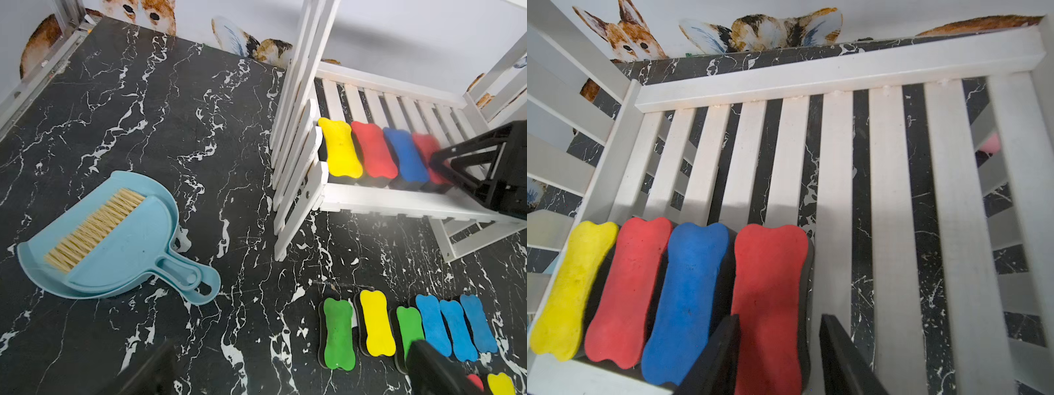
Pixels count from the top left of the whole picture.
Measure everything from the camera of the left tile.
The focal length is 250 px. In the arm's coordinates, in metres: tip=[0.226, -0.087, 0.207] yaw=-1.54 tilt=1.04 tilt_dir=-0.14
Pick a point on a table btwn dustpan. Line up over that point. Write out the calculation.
Table btwn dustpan: at (117, 243)
Where the gripper would land: (240, 366)
Error right in the image ≈ -0.148 m
Error up in the image ≈ 0.109 m
Image right, in the arm's axes = (cos(yaw), sin(yaw)) = (cos(-1.54), sin(-1.54)) = (0.031, -1.000)
Image up, in the arm's axes = (-sin(yaw), cos(yaw)) = (1.000, 0.031)
Move = error right * image right + error up * image up = -0.148 * (0.031, -1.000) + 0.109 * (1.000, 0.031) = (0.104, 0.151) m
Goal = tip + move = (0.226, -0.087) + (0.104, 0.151) = (0.330, 0.064) m
Length of the move = sqrt(0.104^2 + 0.151^2) = 0.183 m
Lined up before the move (within 0.02 m)? 0.183 >= 0.02, so no
